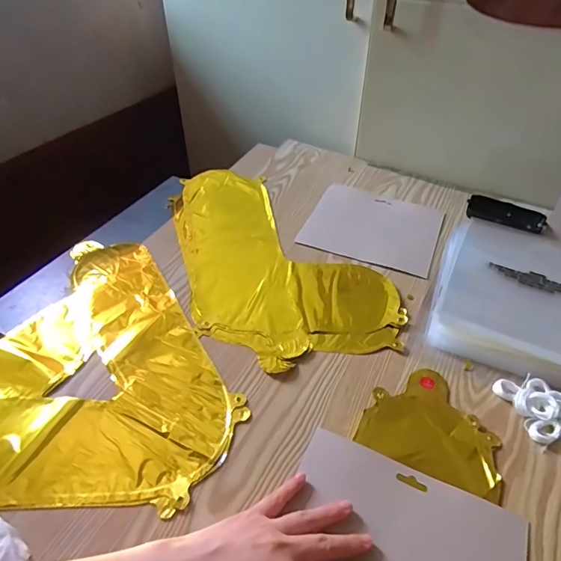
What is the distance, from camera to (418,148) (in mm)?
776

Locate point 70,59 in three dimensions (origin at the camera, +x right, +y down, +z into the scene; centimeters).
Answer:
(-51.9, -54.7, 107.9)

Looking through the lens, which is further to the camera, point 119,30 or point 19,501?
point 119,30

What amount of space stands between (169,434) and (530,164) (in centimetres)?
68.2

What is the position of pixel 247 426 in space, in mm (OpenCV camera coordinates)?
(-32, 145, 433)

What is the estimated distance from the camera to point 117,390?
463mm

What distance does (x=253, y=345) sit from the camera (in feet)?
1.661

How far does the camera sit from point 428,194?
749 mm

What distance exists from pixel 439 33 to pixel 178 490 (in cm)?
70.9

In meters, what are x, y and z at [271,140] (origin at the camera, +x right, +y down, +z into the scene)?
(-0.023, -0.376, 1.169)

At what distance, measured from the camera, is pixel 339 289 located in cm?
57.3

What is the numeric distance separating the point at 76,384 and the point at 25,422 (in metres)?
0.058

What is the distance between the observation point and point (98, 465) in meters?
0.402

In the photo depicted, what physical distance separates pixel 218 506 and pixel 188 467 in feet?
0.143

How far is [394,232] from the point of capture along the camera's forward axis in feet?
2.221

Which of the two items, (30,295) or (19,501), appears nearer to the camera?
(19,501)

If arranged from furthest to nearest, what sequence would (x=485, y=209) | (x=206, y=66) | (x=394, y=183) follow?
(x=206, y=66) > (x=394, y=183) > (x=485, y=209)

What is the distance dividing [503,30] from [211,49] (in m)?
0.668

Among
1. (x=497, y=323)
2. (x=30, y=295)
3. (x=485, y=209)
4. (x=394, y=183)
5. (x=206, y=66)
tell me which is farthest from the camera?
(x=206, y=66)

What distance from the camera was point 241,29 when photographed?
102.4cm

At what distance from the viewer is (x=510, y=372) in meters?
0.485

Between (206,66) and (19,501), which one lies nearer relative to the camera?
(19,501)

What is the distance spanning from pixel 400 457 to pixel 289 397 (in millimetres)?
123
